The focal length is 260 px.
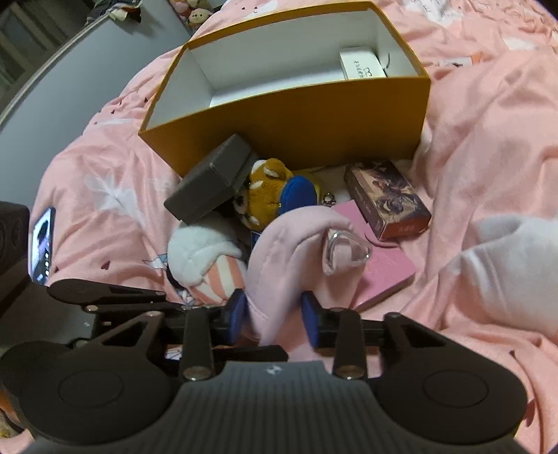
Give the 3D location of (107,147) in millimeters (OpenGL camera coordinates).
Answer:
(-281, 146, -351)

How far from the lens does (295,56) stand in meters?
0.347

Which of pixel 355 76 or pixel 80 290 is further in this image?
pixel 355 76

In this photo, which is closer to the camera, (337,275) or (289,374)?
(289,374)

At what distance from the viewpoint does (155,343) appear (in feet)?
0.224

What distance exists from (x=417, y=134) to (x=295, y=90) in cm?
13.4

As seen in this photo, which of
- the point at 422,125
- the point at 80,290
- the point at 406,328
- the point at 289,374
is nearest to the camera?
the point at 289,374

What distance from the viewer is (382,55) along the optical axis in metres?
0.285

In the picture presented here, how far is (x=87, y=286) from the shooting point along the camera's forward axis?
14.0 centimetres

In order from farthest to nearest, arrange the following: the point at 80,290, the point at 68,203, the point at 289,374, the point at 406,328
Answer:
the point at 68,203 → the point at 80,290 → the point at 406,328 → the point at 289,374

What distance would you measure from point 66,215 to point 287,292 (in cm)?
30.6

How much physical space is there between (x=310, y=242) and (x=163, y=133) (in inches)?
8.15

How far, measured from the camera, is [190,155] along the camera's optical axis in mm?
277

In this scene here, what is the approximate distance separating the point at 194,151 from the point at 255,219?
0.114 m

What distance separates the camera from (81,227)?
252mm

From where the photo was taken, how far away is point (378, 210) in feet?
0.706

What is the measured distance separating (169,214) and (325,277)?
227mm

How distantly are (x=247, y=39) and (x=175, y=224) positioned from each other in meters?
0.297

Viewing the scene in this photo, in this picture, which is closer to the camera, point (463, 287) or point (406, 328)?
point (406, 328)

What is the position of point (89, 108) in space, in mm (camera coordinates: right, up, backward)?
(-1035, 705, -1043)

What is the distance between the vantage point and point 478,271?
0.129 metres

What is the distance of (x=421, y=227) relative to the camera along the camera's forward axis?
22.0 centimetres

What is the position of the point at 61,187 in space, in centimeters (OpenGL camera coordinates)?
(-30.8, 7.0, -27.6)
